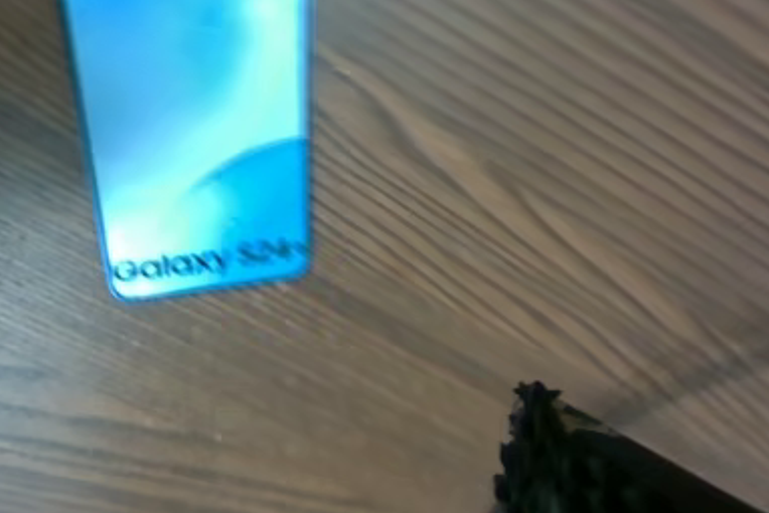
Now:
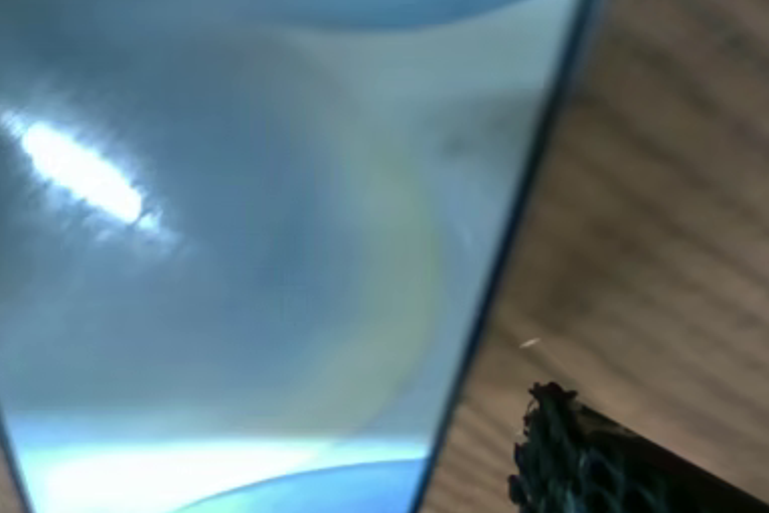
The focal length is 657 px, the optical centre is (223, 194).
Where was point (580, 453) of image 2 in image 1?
on the gripper
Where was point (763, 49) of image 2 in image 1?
out of view
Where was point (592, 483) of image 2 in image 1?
on the gripper
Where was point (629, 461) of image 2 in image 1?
on the gripper
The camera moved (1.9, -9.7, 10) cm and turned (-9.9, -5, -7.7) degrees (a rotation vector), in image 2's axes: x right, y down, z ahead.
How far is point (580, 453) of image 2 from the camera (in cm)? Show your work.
In image 1: it moves with the camera, so can't triangulate
Depth ≈ 8.4 cm
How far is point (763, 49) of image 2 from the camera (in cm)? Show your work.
In image 1: out of view, so can't triangulate
Depth ≈ 8.1 cm
